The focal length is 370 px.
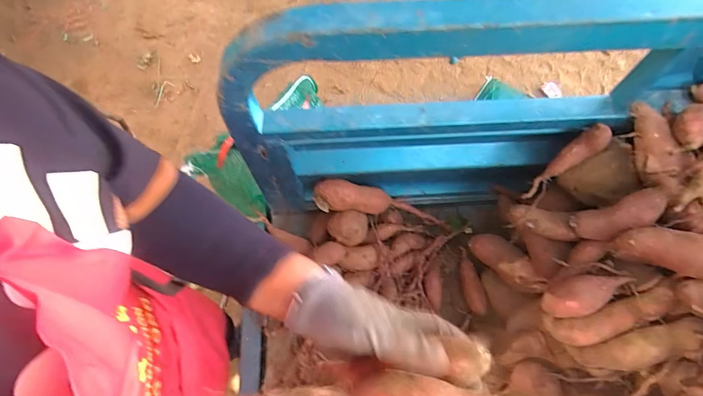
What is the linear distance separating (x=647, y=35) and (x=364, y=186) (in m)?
0.441

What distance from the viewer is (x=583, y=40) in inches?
14.44

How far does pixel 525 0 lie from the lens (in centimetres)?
36.0

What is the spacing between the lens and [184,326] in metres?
0.469

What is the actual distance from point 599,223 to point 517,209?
0.103 meters

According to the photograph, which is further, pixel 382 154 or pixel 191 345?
pixel 382 154

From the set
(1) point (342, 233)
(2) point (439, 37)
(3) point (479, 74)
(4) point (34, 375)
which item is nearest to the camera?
(4) point (34, 375)

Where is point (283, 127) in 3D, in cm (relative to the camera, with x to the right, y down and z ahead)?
(-9.0, -9.3, 48.7)

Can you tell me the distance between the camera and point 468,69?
5.961ft

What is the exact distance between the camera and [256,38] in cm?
36.2

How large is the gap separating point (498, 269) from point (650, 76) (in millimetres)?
349

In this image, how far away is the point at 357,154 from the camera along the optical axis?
0.599 meters

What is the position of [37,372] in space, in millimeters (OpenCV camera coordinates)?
(-177, 98, 207)

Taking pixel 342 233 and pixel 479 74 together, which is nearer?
pixel 342 233

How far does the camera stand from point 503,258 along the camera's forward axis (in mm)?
629

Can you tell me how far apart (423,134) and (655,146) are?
304 mm

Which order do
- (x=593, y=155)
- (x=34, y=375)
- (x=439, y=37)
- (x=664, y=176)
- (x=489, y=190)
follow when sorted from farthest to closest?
(x=489, y=190)
(x=593, y=155)
(x=664, y=176)
(x=439, y=37)
(x=34, y=375)

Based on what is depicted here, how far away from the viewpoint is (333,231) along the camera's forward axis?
668 mm

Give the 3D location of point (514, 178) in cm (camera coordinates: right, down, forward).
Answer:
(29.7, -3.6, 67.1)

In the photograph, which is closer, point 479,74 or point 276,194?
point 276,194

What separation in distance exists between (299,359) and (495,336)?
1.121 ft

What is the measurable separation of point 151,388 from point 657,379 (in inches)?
21.99

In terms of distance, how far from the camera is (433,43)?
361mm
